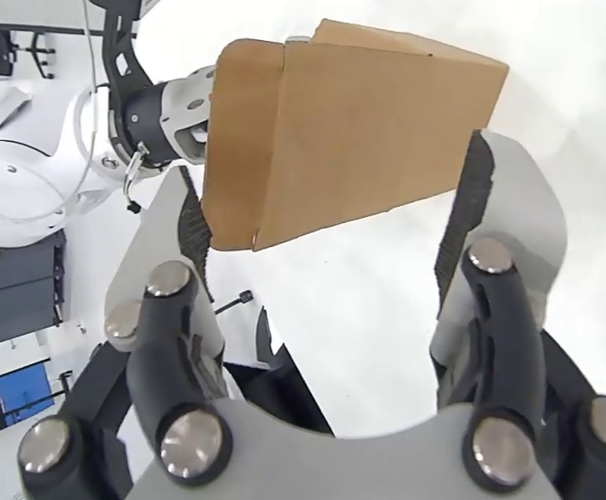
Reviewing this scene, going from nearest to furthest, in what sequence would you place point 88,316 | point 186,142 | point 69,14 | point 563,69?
point 563,69 → point 186,142 → point 69,14 → point 88,316

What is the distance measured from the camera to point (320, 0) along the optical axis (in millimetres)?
313

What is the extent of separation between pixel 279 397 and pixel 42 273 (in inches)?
159.34

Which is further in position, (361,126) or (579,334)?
(579,334)

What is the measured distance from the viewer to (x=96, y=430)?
0.084m

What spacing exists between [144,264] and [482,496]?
7.8 centimetres

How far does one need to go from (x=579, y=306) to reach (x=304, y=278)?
25.9 centimetres

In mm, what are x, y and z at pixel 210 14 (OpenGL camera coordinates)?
(-111, 265, -443)

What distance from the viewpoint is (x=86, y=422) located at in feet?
0.276

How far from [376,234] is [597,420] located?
265 mm

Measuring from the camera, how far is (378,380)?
377mm

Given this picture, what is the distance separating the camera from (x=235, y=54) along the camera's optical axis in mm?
126

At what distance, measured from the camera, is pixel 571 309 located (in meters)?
0.224

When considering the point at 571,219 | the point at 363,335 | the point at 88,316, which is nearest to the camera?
the point at 571,219

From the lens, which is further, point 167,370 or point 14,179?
point 14,179

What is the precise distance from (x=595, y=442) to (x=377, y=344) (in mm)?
301

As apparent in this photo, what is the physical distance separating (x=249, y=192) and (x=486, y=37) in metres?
0.174

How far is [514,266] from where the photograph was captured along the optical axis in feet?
0.271

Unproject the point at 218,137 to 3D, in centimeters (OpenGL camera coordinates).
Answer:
(-3.0, 3.9, -14.2)

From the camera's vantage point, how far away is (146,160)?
1.007ft

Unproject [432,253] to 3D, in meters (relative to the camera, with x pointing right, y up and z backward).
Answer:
(0.091, -0.003, -0.293)

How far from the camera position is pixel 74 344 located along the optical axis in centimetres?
451.5

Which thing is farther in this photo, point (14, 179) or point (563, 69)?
point (14, 179)
